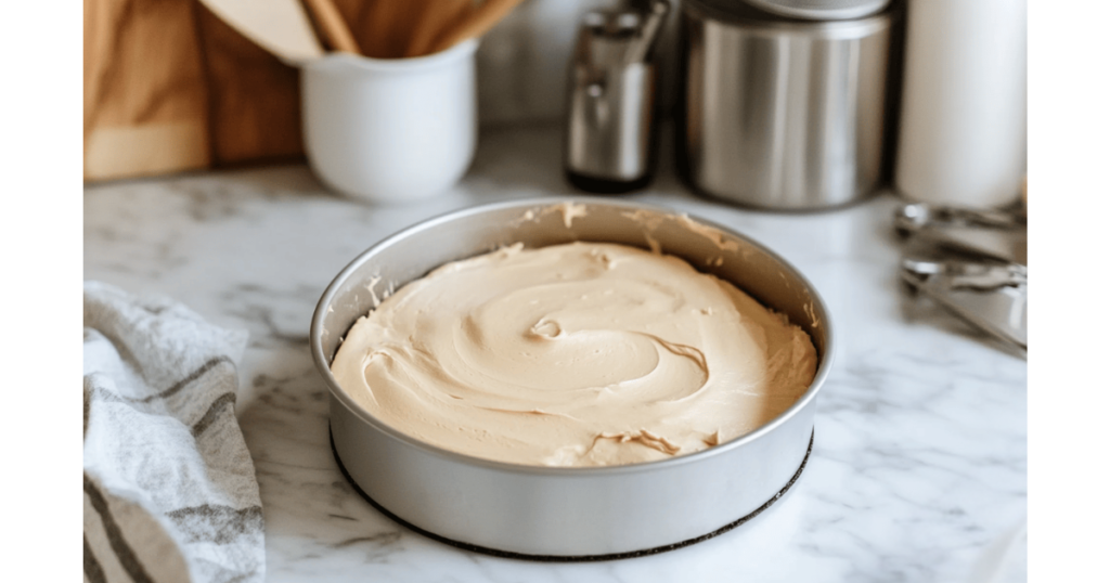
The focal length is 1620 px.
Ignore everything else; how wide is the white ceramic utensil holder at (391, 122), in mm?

105

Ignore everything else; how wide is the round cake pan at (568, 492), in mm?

216

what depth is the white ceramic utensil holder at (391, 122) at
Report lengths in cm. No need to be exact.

98

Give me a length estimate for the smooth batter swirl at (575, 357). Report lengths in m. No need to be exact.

0.24

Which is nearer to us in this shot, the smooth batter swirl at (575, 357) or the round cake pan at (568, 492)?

round cake pan

